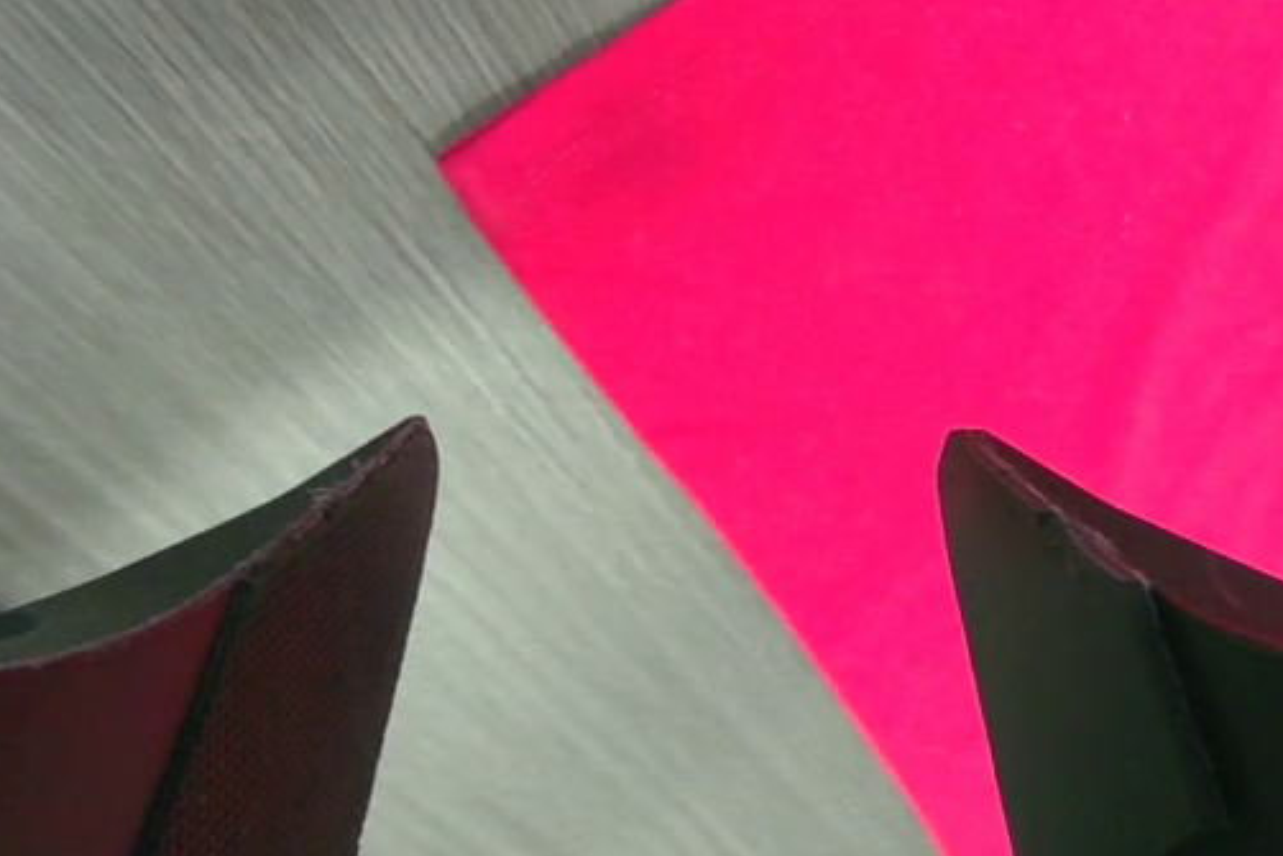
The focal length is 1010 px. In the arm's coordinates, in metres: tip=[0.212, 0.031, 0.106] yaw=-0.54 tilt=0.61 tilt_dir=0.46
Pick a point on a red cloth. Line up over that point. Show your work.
Red cloth: pixel (1105, 144)
Where the gripper would land: (554, 269)
Offset right in the picture ≈ 0.153 m
Offset up in the picture ≈ 0.018 m
Picture right, in the arm's axes = (cos(yaw), sin(yaw)) = (cos(-0.54), sin(-0.54)) = (0.858, -0.514)
Picture up, in the arm's axes = (-sin(yaw), cos(yaw)) = (0.514, 0.858)
Move = offset right × picture right + offset up × picture up = 0.153 × (0.858, -0.514) + 0.018 × (0.514, 0.858) = (0.141, -0.063) m
Target = tip + move = (0.212, 0.031) + (0.141, -0.063) = (0.353, -0.032) m
Length of the move = √(0.141² + (-0.063)²) = 0.154 m
Lined up before moving (within 0.02 m)? 0.154 ≥ 0.02, so no
